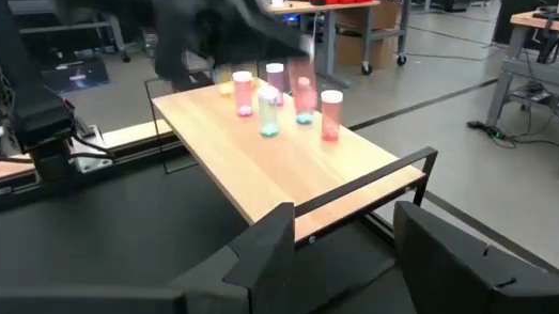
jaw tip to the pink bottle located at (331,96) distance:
33.3cm
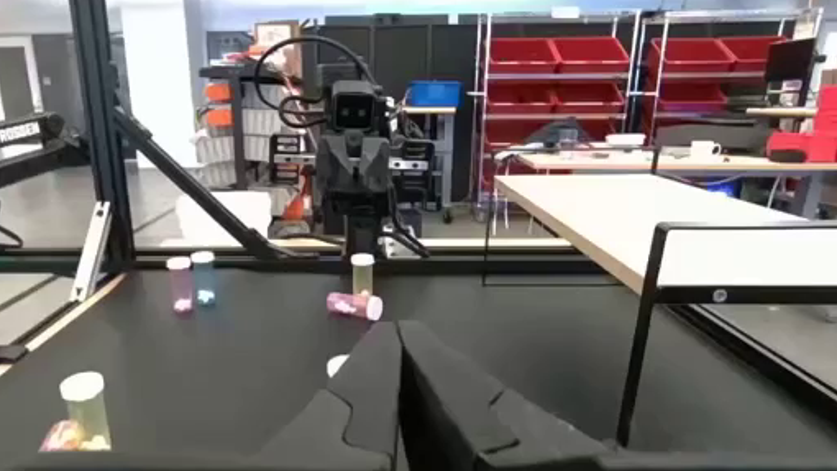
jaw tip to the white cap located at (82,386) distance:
31.8cm
